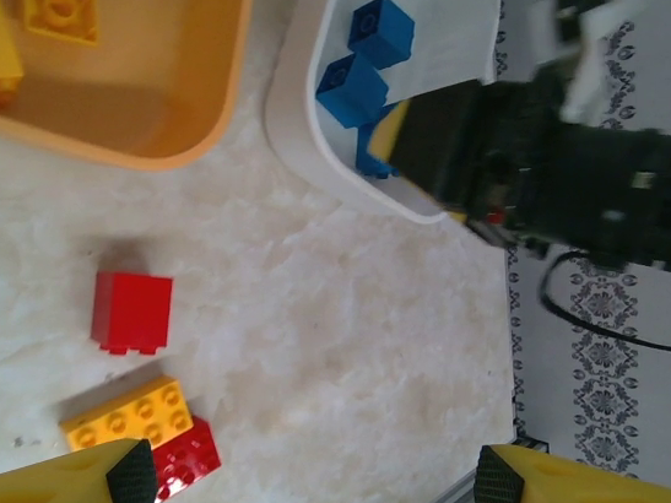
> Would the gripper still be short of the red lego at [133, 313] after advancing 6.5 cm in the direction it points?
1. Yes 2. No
1.
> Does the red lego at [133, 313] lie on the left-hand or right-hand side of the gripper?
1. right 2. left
2.
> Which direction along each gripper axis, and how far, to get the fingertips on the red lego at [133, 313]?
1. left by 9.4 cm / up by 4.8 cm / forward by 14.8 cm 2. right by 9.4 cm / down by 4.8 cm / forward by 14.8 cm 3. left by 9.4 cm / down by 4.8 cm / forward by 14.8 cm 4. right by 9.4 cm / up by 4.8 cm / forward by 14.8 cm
3.
